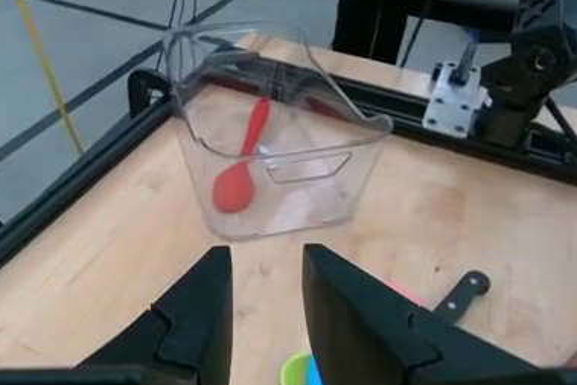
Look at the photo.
the red spoon at pixel (242, 171) distance from fingertips = 28.7 cm
